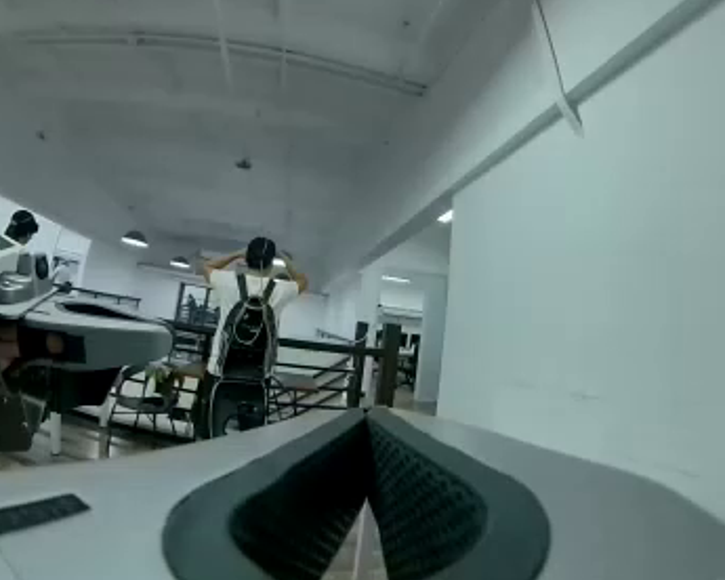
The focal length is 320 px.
Input: Please report the distance between the lens and the spot at column 448, row 116. (Unit: centimeters) A rough figure will do. Say it as you would aloud.
Output: Two hundred twenty-one centimetres.
Input: Is the spot at column 631, row 188 nearer the camera than the spot at column 240, row 223 is?
Output: Yes.
Input: How much farther off is the spot at column 513, row 358 than the spot at column 612, row 80? (Unit: centimeters) A rough figure will do. Say it as you would aloud.
Output: Forty-seven centimetres.
Input: If you stretched a string from the spot at column 240, row 223 straight to the spot at column 295, row 99, how long would it be? (Unit: centimeters) A rough figure will do. Say it as you would aloud.
Output: Three hundred fifty-eight centimetres.
